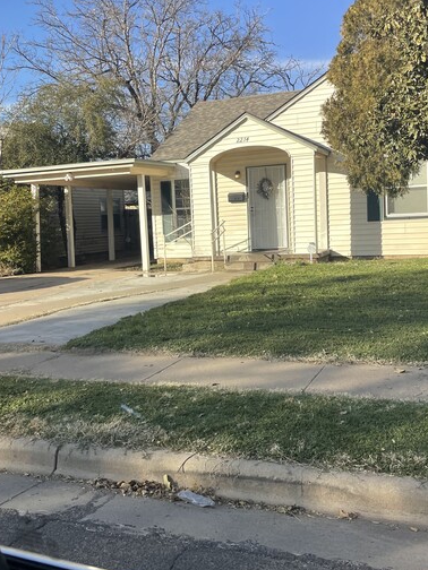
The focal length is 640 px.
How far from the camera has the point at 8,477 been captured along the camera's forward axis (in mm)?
4754

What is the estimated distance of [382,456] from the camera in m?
4.30

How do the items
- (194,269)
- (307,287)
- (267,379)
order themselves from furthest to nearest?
(194,269)
(307,287)
(267,379)

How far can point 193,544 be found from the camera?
11.9ft

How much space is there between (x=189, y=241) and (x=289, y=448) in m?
14.6

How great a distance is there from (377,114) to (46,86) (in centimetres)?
1583

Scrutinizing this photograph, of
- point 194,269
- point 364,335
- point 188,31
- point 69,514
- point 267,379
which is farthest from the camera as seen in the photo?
point 188,31

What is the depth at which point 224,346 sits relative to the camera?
7.56 metres

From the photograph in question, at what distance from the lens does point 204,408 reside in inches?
213

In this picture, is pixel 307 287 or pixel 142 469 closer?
pixel 142 469

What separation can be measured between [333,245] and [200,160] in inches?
168

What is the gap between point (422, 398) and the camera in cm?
548

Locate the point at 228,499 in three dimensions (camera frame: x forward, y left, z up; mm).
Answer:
(4257, -92, -1403)

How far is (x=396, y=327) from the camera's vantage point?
791cm

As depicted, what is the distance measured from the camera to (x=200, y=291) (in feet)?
41.8

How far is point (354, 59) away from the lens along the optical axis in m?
14.0

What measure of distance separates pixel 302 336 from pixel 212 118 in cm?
1448

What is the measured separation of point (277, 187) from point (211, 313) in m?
9.03

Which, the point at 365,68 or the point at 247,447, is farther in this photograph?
the point at 365,68

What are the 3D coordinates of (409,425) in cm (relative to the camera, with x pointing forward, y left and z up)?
(479, -144, -104)

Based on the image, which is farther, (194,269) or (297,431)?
(194,269)

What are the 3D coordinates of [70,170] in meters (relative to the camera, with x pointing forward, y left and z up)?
(17.46, 3.94, 3.16)

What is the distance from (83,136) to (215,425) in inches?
825
